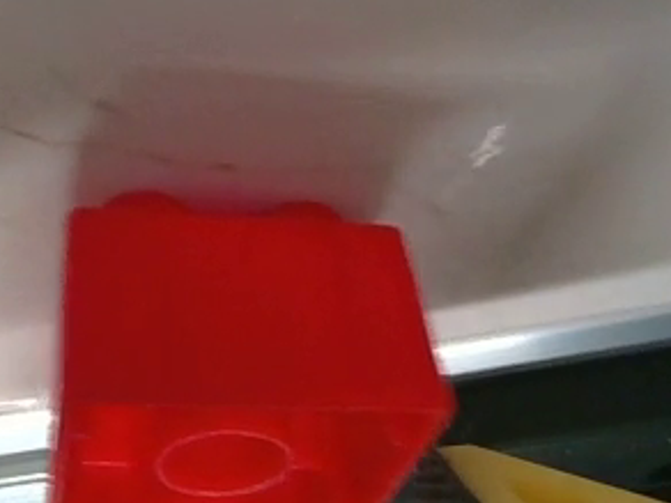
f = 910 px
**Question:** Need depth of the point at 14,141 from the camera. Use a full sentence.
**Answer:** Measured from the camera, the point at 14,141 is 7.8 cm away.

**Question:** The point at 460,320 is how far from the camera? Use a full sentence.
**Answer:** The depth of the point at 460,320 is 11.4 cm.

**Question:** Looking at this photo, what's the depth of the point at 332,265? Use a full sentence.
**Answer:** The range from the camera to the point at 332,265 is 8.5 cm.

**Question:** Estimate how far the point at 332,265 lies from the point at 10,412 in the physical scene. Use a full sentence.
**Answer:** Measured point to point, the point at 10,412 and the point at 332,265 are 5.6 cm apart.

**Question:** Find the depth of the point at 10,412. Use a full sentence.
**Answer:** The range from the camera to the point at 10,412 is 11.5 cm.

